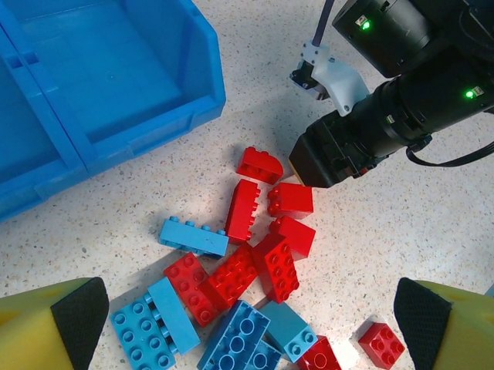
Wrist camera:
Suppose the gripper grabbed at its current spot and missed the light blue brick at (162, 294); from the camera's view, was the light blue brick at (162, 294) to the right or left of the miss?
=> Left
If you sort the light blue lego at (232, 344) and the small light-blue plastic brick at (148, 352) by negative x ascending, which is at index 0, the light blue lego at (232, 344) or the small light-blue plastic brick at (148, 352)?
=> The light blue lego
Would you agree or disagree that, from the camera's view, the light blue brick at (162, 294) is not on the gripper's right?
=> Agree
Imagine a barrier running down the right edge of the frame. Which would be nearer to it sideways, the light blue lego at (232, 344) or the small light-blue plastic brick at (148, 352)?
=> The light blue lego
